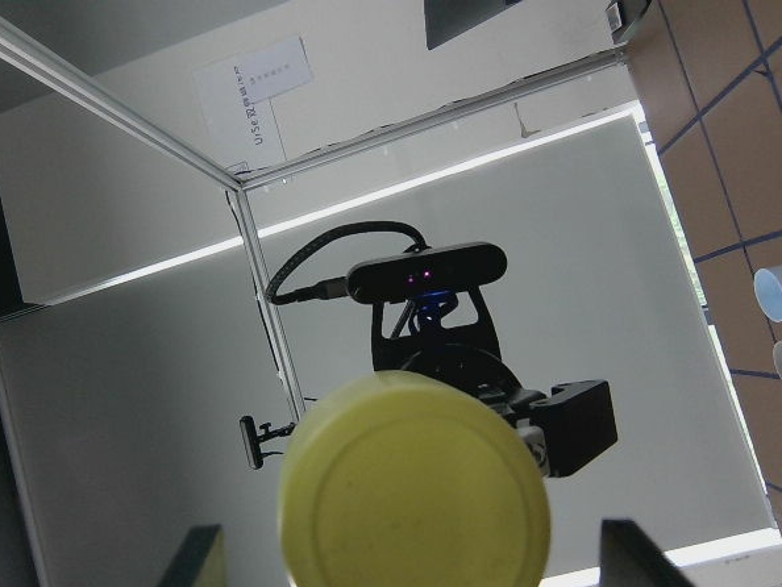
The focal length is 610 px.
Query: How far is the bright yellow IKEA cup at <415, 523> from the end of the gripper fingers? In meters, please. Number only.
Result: 0.008
